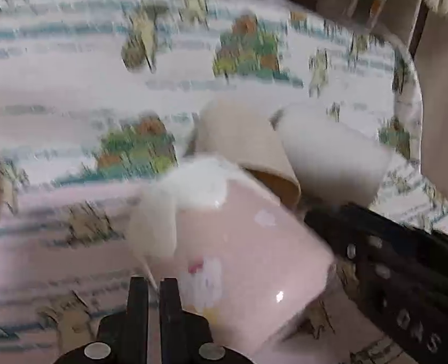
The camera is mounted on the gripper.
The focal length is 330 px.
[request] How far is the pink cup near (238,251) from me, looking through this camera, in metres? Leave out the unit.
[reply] 0.129
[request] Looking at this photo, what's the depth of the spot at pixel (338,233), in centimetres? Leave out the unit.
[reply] 15.8
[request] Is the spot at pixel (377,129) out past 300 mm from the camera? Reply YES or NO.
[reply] YES.
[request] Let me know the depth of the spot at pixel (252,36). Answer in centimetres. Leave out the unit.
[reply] 27.3
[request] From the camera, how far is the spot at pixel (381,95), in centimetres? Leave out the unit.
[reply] 42.4
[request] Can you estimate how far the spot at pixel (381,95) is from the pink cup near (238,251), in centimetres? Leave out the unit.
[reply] 40.0
